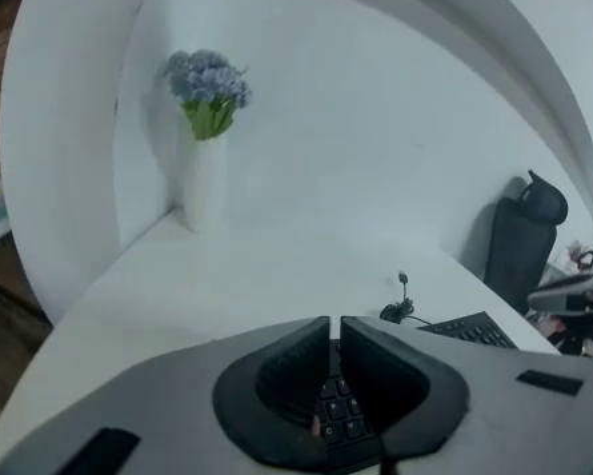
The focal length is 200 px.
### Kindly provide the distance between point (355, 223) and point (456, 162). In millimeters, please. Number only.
367

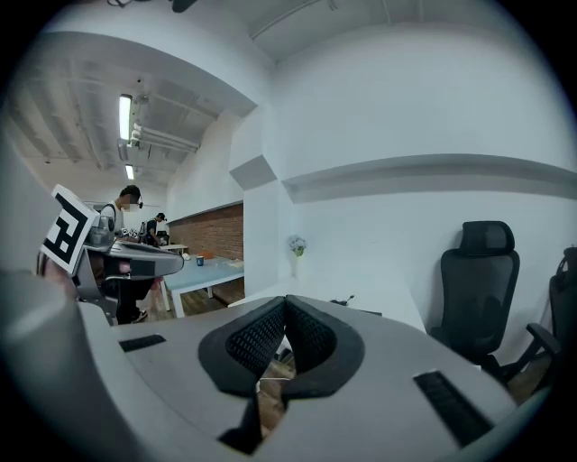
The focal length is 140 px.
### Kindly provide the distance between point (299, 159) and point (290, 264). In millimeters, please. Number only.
756

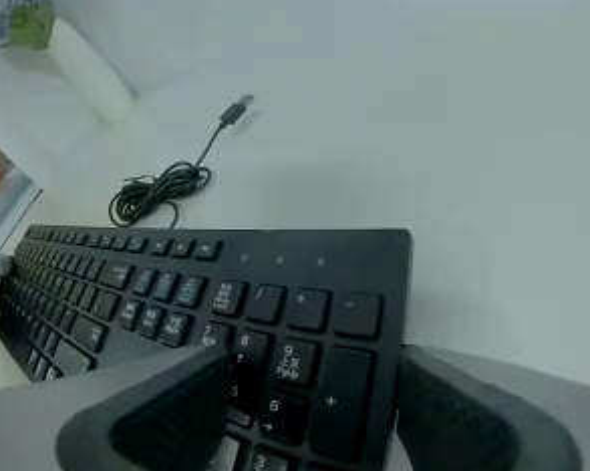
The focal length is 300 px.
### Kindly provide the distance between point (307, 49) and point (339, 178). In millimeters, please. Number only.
204

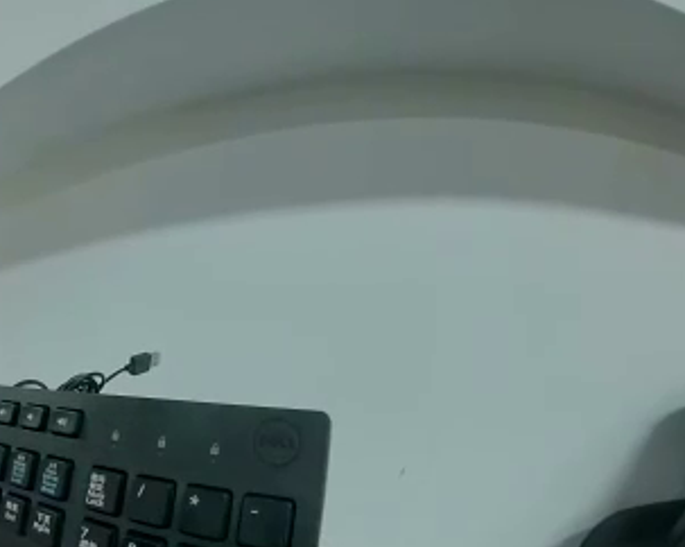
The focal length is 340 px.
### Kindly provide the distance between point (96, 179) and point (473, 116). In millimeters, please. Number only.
435

